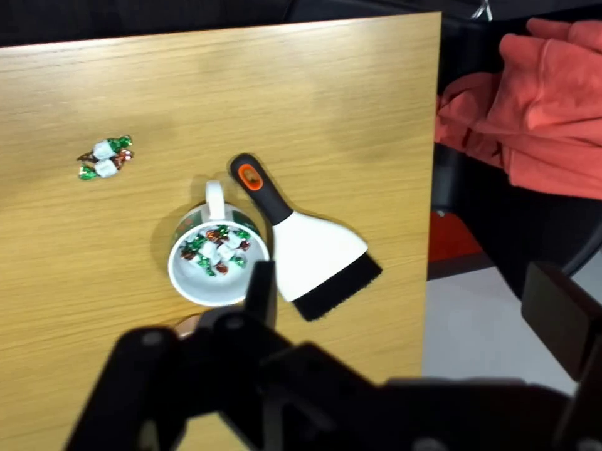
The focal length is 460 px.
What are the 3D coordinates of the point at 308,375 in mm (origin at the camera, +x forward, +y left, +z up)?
(89, -2, -29)

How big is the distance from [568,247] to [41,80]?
0.936 metres

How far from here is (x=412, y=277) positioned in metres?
0.772

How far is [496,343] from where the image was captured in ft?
5.073

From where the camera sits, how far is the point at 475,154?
109.7cm

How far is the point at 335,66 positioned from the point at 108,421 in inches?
21.93

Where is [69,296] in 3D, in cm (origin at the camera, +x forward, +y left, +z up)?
(63.7, 31.5, -9.7)

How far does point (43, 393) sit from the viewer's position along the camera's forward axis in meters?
0.703

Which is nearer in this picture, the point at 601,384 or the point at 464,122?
the point at 601,384

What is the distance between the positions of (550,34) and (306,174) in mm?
557

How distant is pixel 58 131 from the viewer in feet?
1.771

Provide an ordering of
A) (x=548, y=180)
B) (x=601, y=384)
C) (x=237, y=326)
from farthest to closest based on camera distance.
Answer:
1. (x=548, y=180)
2. (x=237, y=326)
3. (x=601, y=384)

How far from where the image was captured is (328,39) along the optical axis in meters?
0.565

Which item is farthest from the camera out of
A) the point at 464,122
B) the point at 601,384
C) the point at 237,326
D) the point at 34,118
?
the point at 464,122

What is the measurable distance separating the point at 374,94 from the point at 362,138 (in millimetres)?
61

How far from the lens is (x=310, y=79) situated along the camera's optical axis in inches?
22.94

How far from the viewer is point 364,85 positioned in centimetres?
60.3

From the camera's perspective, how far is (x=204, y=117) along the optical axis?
57.2cm

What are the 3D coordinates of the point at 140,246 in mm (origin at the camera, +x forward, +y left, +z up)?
(629, 218, -28)

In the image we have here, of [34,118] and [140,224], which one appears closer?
[34,118]

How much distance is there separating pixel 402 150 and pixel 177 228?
0.335m

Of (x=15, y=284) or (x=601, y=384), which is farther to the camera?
(x=15, y=284)

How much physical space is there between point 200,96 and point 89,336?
0.383 metres
